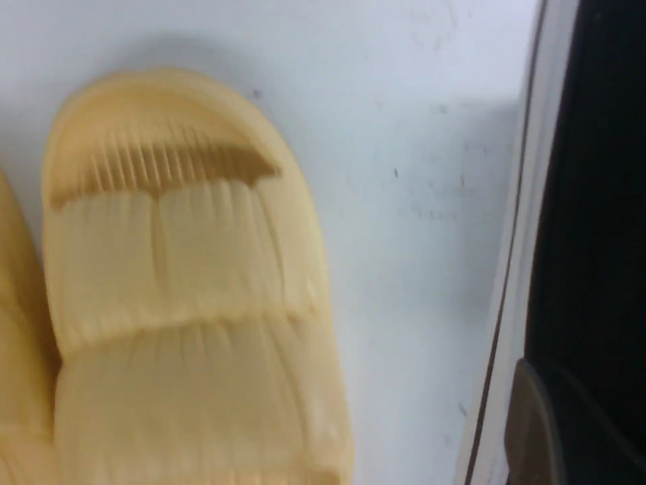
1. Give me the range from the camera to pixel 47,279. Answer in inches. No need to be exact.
About 8 inches from the camera.
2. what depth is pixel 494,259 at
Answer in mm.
Roughly 263 millimeters.
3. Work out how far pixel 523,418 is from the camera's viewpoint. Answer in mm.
The camera is 95 millimeters from pixel 523,418.
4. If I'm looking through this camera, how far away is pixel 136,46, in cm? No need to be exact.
Maybe 26 centimeters.
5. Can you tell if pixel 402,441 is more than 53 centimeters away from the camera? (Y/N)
N
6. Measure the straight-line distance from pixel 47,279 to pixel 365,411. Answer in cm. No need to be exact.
My estimate is 14 centimeters.
